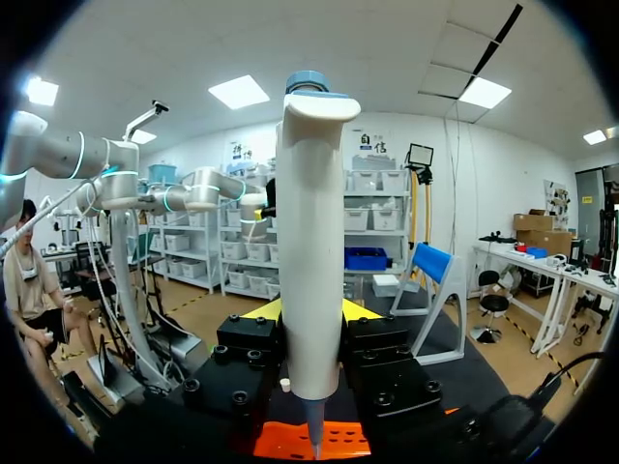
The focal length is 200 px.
i need the depth for pixel 410,219
Tell me briefly. From the lens, pixel 410,219 is about 6.4 ft away.
Out of pixel 221,86 and pixel 213,131, which is closer in? Tell me briefly. Weighing pixel 221,86 against pixel 213,131 for camera distance, the nearer is pixel 221,86.
Determine the additional camera distance of pixel 360,132 over pixel 393,311. Tell me briefly. The depth of pixel 360,132 exceeds that of pixel 393,311 by 6.4 ft.
I need to know if pixel 208,289 is closer than 4 ft to the camera. no
please estimate depth for pixel 146,202
Tell me briefly. Pixel 146,202 sits 2.4 ft from the camera.
Length of the straight line joining pixel 393,311 and pixel 221,86? Tell me briefly. The direct distance between pixel 393,311 and pixel 221,86 works out to 8.5 ft.
